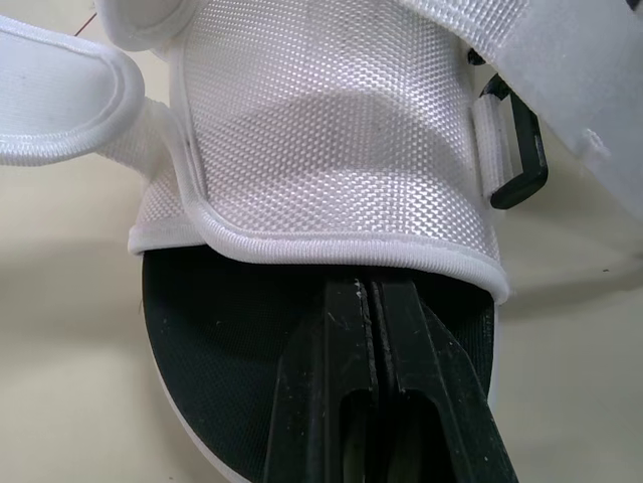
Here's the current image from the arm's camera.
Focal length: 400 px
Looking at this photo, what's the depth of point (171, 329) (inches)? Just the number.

3.9

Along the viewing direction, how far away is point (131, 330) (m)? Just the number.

0.114

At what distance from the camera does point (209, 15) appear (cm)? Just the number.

10.9

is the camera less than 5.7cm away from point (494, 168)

no

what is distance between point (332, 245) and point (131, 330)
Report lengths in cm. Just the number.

7.2

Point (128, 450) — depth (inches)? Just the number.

3.8

